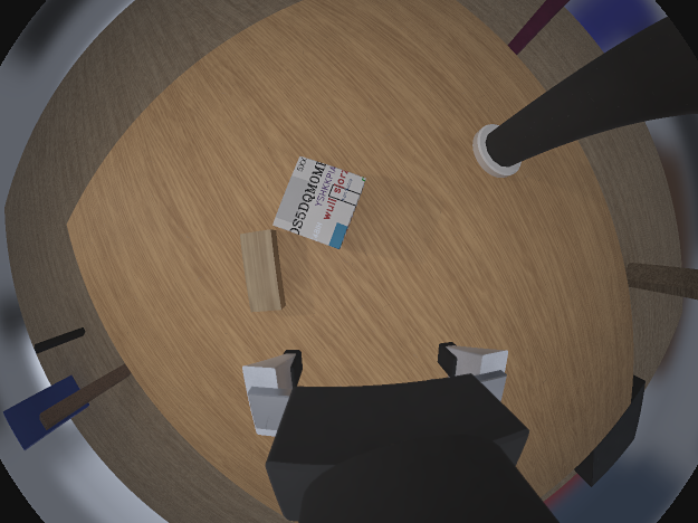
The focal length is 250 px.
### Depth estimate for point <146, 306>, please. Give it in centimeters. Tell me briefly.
That's 34.8 cm.

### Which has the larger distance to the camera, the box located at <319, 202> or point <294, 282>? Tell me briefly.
Point <294, 282> is further.

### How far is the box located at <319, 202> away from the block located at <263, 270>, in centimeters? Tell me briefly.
About 12.1 cm, straight-line.

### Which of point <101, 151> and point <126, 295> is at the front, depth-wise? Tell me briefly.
It's point <126, 295>.

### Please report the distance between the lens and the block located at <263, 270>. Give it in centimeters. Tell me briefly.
Estimated at 32.0 cm.

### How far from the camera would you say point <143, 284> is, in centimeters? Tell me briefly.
34.5 cm.

